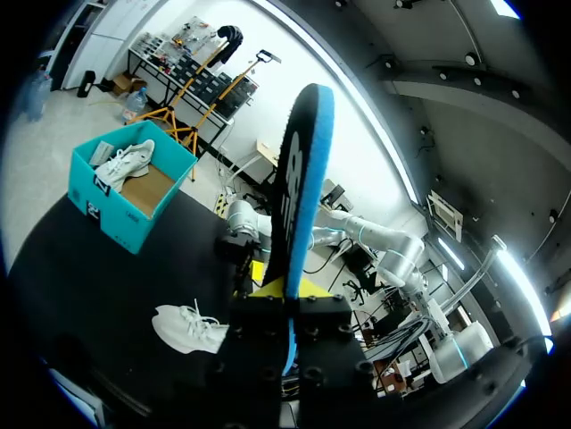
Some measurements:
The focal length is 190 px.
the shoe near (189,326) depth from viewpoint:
29.4 centimetres
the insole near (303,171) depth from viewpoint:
7.4 centimetres
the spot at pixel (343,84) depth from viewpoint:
280.7 centimetres
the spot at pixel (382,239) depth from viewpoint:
61.1 centimetres
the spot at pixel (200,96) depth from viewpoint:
219.9 centimetres
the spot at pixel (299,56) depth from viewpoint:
244.3 centimetres
